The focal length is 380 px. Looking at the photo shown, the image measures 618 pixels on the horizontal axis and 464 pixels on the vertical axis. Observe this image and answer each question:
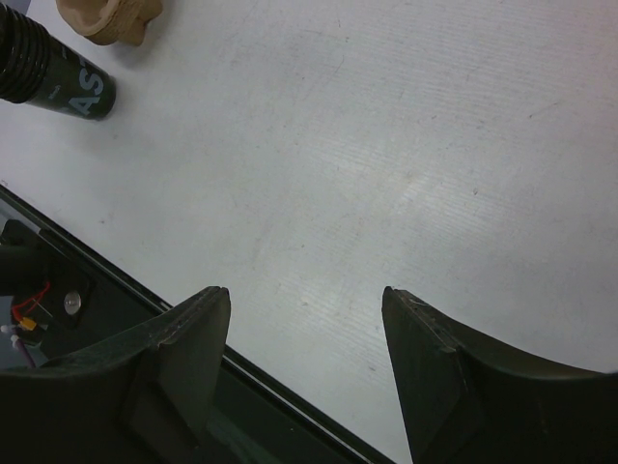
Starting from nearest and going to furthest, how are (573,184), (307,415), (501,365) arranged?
(501,365) < (573,184) < (307,415)

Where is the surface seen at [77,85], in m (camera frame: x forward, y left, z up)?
(0.420, 0.256, 0.162)

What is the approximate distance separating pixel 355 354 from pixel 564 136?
0.23m

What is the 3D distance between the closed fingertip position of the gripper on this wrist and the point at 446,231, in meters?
0.19

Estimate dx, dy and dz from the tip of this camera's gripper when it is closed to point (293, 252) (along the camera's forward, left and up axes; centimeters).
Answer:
(20.5, 1.0, -0.2)

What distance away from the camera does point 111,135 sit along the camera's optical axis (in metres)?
0.47

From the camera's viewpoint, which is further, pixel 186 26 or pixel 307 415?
pixel 186 26

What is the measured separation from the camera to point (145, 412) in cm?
7.6

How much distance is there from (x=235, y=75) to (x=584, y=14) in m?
0.31

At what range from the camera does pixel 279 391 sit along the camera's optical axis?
34.7cm

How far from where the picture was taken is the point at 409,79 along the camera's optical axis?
0.33 metres

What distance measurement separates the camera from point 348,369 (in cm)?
32.2

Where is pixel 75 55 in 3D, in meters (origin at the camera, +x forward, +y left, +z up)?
(0.418, 0.257, 0.195)

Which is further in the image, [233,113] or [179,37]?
[179,37]

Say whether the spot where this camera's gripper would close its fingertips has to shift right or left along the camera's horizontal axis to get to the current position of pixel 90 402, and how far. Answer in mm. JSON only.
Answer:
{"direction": "left", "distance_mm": 30}

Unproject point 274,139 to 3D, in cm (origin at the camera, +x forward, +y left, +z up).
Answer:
(37.4, 3.2, 8.9)

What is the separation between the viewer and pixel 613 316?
252mm

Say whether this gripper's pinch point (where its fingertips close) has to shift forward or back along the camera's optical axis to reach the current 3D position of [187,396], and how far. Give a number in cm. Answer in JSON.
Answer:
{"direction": "back", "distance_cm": 4.8}

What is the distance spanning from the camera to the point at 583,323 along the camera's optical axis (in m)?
0.26

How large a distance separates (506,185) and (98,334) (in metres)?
0.46

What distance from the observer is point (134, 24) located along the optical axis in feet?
1.42

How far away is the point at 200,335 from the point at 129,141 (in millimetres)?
416

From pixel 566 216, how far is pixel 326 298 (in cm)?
19.4

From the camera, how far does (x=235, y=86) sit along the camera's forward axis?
0.40 m

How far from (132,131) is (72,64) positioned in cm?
9.0

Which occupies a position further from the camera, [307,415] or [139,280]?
[139,280]

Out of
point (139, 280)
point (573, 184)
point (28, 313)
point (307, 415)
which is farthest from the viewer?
point (28, 313)
